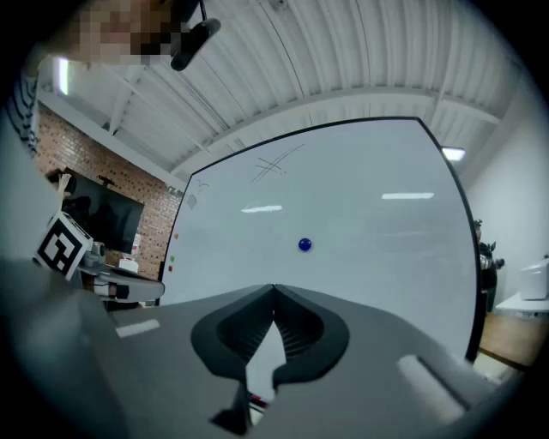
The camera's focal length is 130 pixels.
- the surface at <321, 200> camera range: 284 mm.
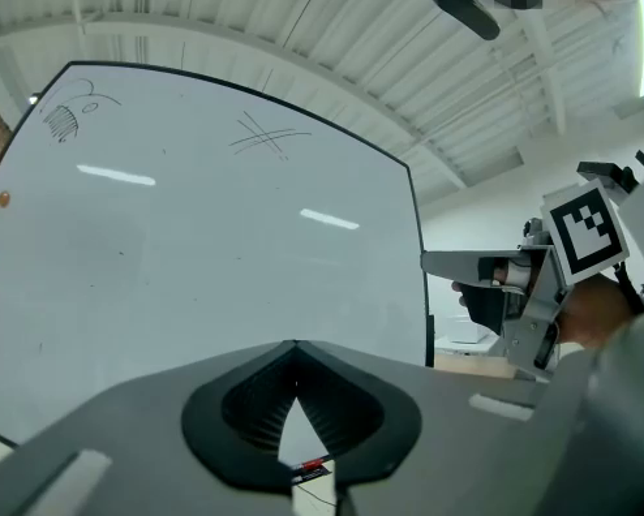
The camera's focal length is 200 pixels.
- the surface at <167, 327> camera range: 234 mm.
